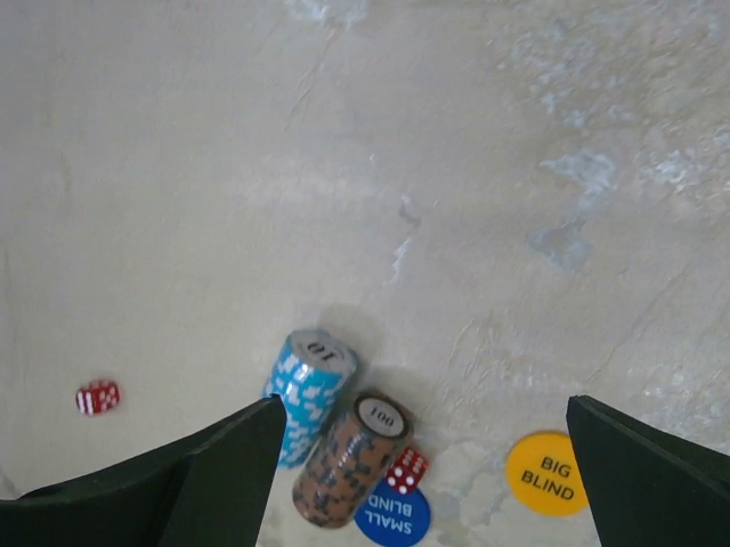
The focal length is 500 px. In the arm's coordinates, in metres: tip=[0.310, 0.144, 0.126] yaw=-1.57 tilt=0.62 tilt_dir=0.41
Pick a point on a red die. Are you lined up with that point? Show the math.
Red die: pixel (406, 468)
Spot straight below the gripper: (487, 311)
Error right in the image ~ -0.040 m
Error up in the image ~ -0.089 m
Image right, in the arm's axes = (cos(yaw), sin(yaw)) = (cos(-1.57), sin(-1.57)) = (0.001, -1.000)
Image up, in the arm's axes = (-sin(yaw), cos(yaw)) = (1.000, 0.001)
Move = error right * image right + error up * image up = -0.040 * (0.001, -1.000) + (-0.089) * (1.000, 0.001) = (-0.089, 0.040) m
New position = tip + move = (0.310, 0.144) + (-0.089, 0.040) = (0.221, 0.184) m
Length of the move = sqrt((-0.089)**2 + 0.040**2) = 0.098 m
Lined up (within 0.02 m)? 0.098 >= 0.02, so no
